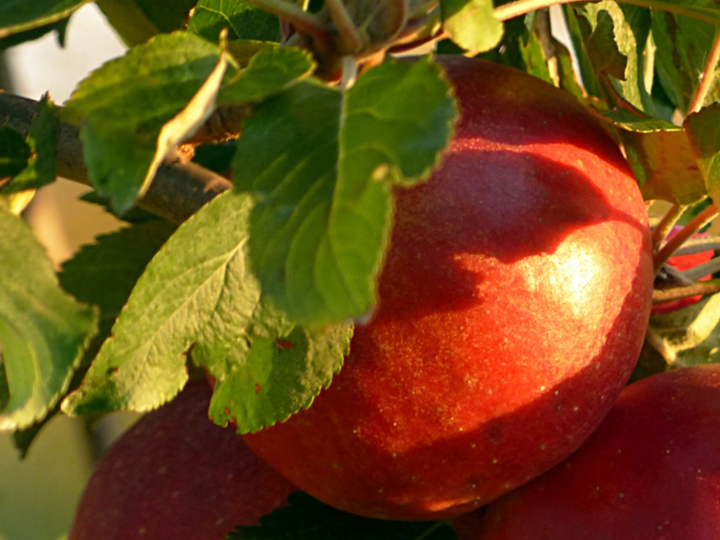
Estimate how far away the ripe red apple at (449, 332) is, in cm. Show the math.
Endpoints: (574, 99), (353, 513)
Real span ≈ 6.9 cm
Apparent span = √((574 - 353)² + (513 - 99)²) = 469 px
Focal length ≈ 7920 px
Distance = focal length × real span / apparent span = 7920 × 6.9 / 469 = 116.5 cm
